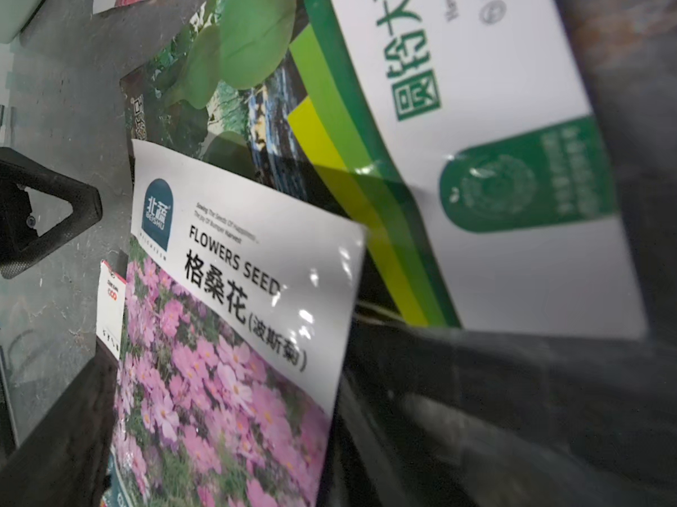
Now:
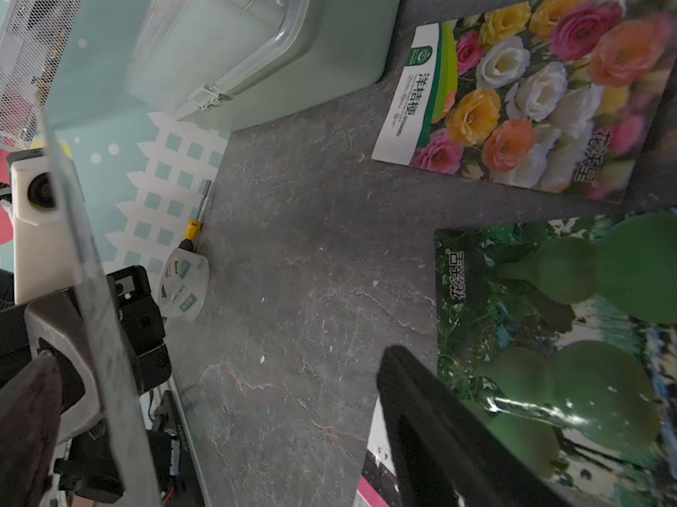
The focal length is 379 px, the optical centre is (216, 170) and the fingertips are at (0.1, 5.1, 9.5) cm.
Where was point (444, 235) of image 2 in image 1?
[126, 85]
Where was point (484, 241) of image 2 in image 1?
[154, 73]
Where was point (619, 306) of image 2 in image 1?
[232, 84]
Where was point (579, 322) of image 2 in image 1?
[211, 121]
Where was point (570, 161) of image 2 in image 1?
out of view
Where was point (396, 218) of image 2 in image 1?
[111, 75]
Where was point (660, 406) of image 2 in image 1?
[259, 178]
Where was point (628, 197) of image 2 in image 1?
out of view
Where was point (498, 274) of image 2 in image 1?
[165, 103]
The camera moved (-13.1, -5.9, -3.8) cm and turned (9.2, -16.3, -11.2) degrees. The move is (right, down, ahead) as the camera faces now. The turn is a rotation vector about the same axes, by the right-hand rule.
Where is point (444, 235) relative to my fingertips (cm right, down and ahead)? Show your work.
Same point in image 1: (126, 85)
Lens distortion: small
With the camera's turn undone = (126, 85) rotated by (-9.2, 16.3, 11.2) degrees = (247, 144)
Shift in x = 247 − 444 = -197 px
Pixels from centre = 247 − 216 = 31 px
Depth = (focal length × move right − pixels from centre × move ahead) / shift = (379 × (-13.1) − 31 × (-3.8)) / (-197) = (-4964.9 − (-117.8)) / (-197) = -4847.1 / (-197) = 24.6 cm
Right of the camera ≈ 14.9 cm
Down from the camera ≈ 4.0 cm
From the fingertips = (right, down, depth) − fingertips = (14.9, 4.0, 24.6) − (0.1, 5.1, 9.5) = (14.8, -1.1, 15.1) cm
Between the fingers? no
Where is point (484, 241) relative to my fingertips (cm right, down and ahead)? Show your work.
Same point in image 1: (154, 73)
Lens distortion: small
With the camera's turn undone = (154, 73) rotated by (-9.2, 16.3, 11.2) degrees = (276, 136)
Shift in x = 276 − 484 = -208 px
Pixels from centre = 276 − 216 = 60 px
Depth = (focal length × move right − pixels from centre × move ahead) / shift = (379 × (-13.1) − 60 × (-3.8)) / (-208) = (-4964.9 − (-228)) / (-208) = -4736.9 / (-208) = 22.8 cm
Right of the camera ≈ 16.3 cm
Down from the camera ≈ 4.0 cm
From the fingertips = (right, down, depth) − fingertips = (16.3, 4.0, 22.8) − (0.1, 5.1, 9.5) = (16.2, -1.1, 13.3) cm
Between the fingers? no
